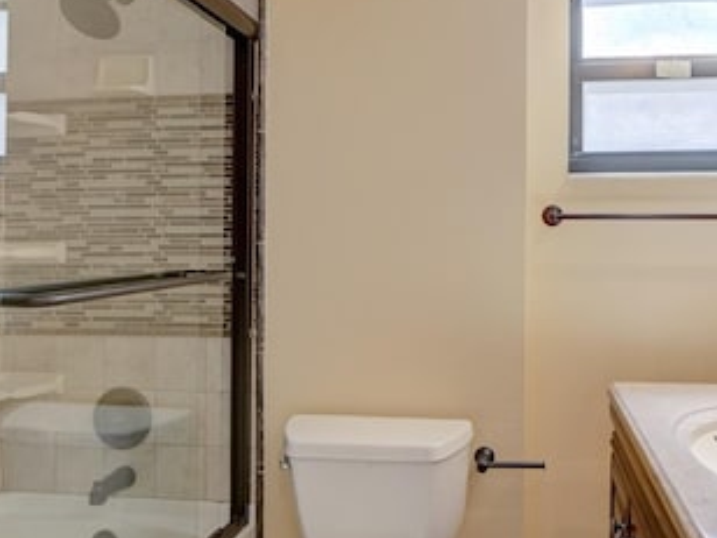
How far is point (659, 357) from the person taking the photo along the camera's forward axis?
1880 mm

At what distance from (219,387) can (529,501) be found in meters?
0.99

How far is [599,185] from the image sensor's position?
6.19ft

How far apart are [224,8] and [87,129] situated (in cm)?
48

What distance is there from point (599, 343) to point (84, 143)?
1.54m

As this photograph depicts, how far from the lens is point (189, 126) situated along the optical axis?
1841mm

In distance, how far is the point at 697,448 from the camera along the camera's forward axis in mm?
1263

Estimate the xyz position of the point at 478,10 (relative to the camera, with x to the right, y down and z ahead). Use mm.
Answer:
(338, -726, 1763)

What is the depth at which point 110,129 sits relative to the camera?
171cm

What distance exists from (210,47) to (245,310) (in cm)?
76

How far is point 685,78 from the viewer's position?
1.93 m

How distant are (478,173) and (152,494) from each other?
1235 millimetres

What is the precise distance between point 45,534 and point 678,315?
5.76 ft

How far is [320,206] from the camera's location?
6.16 feet

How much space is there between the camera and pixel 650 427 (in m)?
1.25

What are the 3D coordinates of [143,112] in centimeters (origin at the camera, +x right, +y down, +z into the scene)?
(-58, -43, 177)

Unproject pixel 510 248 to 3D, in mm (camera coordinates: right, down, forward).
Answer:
(426, -61, 1775)

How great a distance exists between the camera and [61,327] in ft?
5.30
